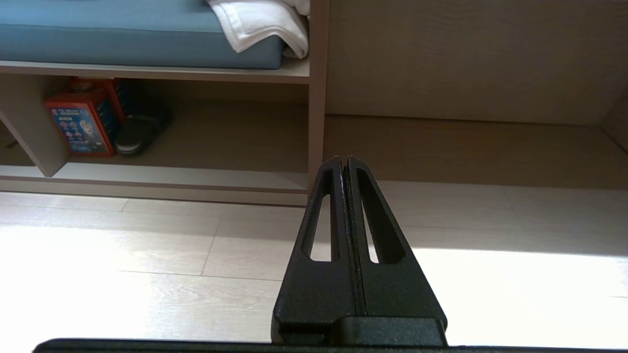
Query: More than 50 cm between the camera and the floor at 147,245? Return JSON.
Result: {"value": true}
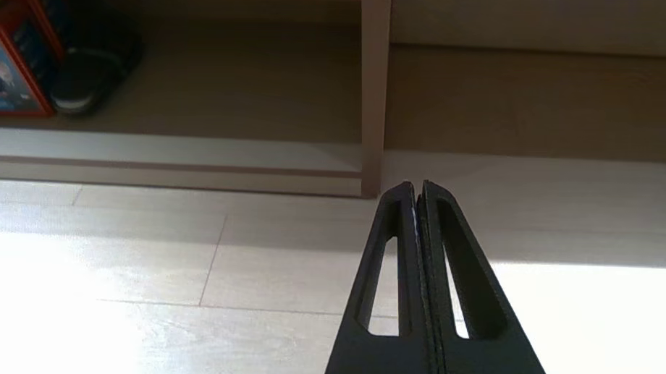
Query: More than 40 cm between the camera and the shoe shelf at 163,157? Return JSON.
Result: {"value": true}
